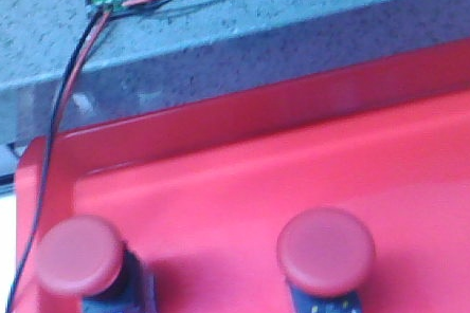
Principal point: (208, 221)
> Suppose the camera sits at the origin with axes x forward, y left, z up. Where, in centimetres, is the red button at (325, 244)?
(20.7, -4.6, -0.9)
